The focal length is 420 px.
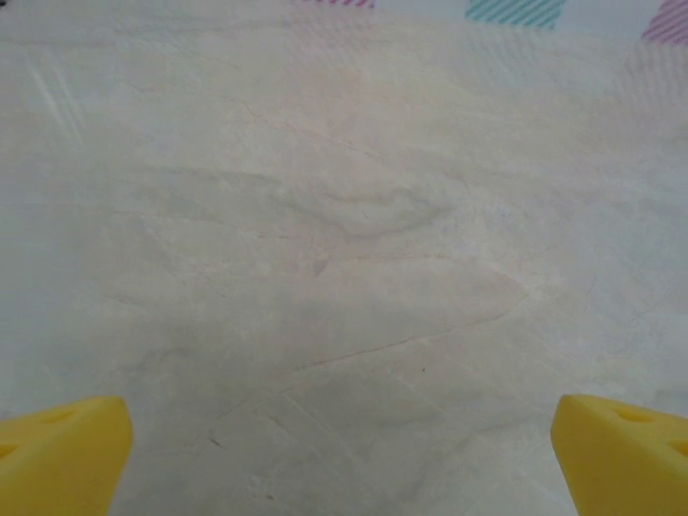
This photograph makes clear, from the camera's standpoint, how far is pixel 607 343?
0.19 m

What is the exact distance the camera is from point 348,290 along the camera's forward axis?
0.653ft

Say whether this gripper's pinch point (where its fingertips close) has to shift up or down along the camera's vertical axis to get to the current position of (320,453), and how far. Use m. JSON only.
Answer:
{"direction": "down", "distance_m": 0.037}

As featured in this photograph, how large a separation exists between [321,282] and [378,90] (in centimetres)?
16.8

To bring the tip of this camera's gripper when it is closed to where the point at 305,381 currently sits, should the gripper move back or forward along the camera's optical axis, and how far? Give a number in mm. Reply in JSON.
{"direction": "forward", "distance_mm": 79}

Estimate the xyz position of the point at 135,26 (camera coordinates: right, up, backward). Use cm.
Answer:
(-15.7, 18.2, -32.6)

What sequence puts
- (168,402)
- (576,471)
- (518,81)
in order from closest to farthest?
(576,471) → (168,402) → (518,81)

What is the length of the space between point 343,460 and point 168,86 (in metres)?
0.26

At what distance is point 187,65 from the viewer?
0.30 meters

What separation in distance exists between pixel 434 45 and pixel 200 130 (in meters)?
0.21

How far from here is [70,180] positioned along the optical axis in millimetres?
225

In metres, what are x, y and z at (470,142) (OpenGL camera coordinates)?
(0.086, 0.076, -0.273)

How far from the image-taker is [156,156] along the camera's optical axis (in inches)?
9.50

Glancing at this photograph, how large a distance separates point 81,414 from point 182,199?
0.16 meters

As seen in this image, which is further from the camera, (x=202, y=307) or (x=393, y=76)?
(x=393, y=76)

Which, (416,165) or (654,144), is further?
(654,144)

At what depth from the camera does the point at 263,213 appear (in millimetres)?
223

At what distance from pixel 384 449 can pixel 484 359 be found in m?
0.06

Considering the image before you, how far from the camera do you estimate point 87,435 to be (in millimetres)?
79

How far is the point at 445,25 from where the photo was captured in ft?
1.22

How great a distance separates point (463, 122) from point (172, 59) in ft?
0.69

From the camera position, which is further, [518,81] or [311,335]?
[518,81]

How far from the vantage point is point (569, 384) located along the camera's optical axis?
0.592 feet

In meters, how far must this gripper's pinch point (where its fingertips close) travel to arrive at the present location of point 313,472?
0.07

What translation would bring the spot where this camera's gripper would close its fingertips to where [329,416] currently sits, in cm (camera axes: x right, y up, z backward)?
(-0.4, -2.6, -7.2)

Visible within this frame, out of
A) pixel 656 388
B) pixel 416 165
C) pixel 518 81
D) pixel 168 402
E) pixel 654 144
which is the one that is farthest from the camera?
pixel 518 81

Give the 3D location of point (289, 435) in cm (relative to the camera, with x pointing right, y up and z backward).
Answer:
(-1.8, -6.7, -15.9)
